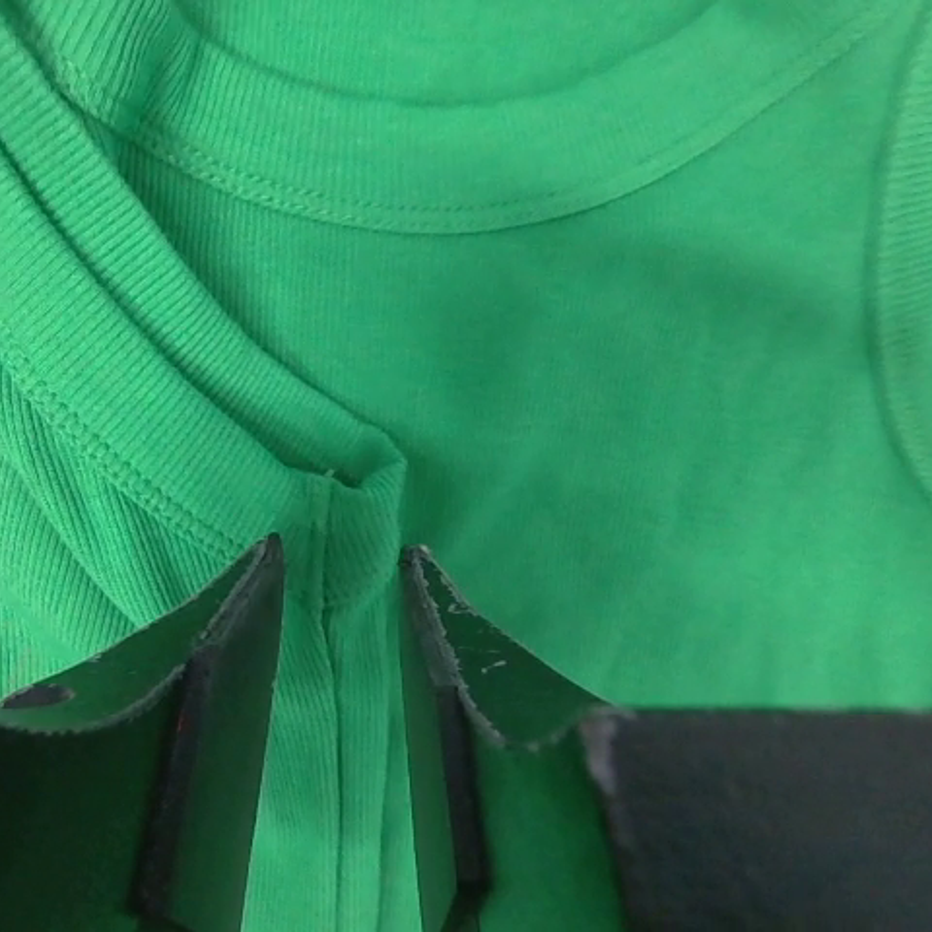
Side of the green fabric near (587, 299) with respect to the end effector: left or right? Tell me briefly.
From what I can see, right.

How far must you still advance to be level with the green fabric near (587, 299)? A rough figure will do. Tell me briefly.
5 centimeters from the fingertips.

